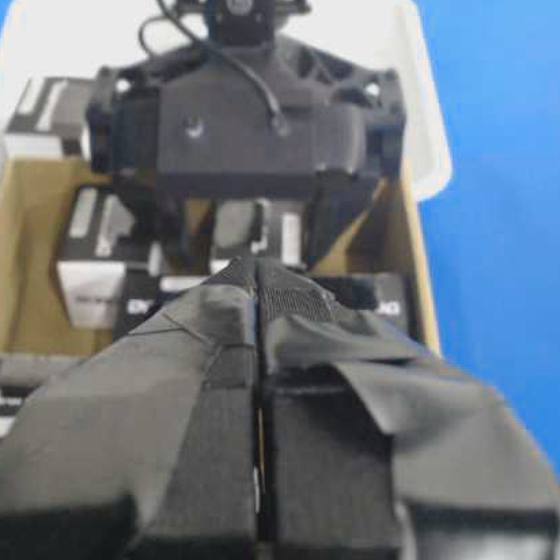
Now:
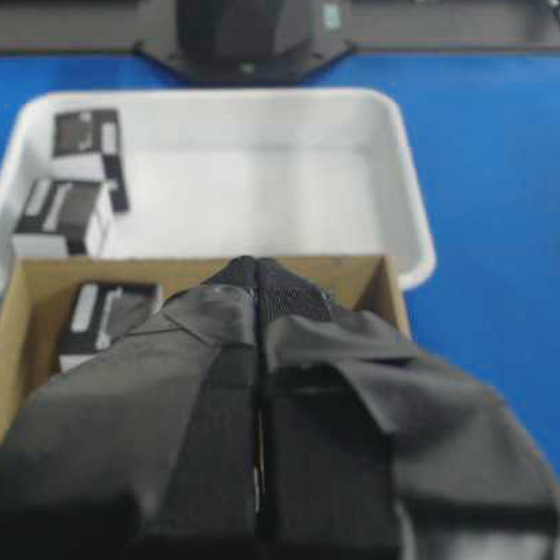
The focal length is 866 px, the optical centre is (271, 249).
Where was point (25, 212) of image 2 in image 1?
[17, 111]
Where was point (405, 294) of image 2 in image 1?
[420, 205]
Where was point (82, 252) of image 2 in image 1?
[77, 152]
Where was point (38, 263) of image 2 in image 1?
[31, 164]
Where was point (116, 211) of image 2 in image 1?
hidden
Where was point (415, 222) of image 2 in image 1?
[432, 129]
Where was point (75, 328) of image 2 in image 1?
[73, 233]
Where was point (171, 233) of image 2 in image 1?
hidden
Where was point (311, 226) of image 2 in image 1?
hidden
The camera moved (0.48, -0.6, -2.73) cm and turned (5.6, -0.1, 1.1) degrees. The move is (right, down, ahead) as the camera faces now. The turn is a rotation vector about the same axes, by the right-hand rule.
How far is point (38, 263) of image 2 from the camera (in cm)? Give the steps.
Match in image 1: (31, 164)
Lens distortion: small
Corrected for the turn = (31, 164) rotated by (-5.6, 0.1, -1.1) degrees = (33, 254)
Disparity in y = 254 - 263 = -9 px, too small to triangulate
Depth by eye ≈ 48.5 cm
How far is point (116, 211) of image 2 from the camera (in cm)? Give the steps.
Match in image 1: hidden, so can't triangulate
Depth by eye ≈ 61.3 cm
